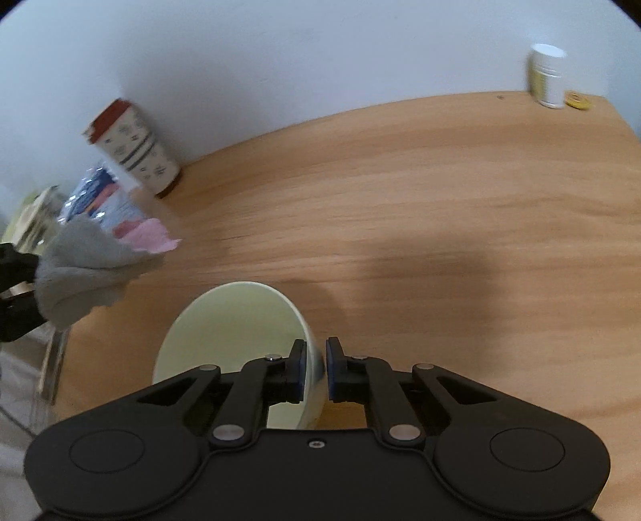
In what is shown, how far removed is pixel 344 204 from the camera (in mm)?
250

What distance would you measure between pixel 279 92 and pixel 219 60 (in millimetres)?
89

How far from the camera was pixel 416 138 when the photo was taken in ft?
0.835

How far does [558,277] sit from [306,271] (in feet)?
0.604

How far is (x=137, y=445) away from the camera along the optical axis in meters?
0.047

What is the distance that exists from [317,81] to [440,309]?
0.287 m

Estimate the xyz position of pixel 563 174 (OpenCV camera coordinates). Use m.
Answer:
(0.195, -0.084, 0.172)

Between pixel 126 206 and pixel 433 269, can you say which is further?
pixel 126 206

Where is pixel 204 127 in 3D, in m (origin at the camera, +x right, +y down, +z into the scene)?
(-0.175, -0.224, 0.381)

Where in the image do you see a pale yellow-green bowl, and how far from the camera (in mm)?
(232,325), 157 mm

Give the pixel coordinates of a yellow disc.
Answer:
[577, 100]

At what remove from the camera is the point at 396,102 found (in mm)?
297

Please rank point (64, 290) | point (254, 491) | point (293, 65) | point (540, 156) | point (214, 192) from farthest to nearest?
point (214, 192)
point (293, 65)
point (540, 156)
point (64, 290)
point (254, 491)

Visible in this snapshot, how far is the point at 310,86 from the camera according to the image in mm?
304

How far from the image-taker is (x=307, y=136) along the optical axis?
1.083 feet

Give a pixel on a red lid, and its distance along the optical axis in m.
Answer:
(109, 120), 0.300 m

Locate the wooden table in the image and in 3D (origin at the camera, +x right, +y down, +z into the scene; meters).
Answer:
(401, 241), at (0.057, -0.026, 0.210)

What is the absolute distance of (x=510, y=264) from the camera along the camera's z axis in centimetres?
16.7

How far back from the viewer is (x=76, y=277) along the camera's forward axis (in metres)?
0.160

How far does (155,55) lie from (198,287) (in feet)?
1.039

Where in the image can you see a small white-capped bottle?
[547, 76]

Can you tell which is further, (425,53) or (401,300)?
(425,53)
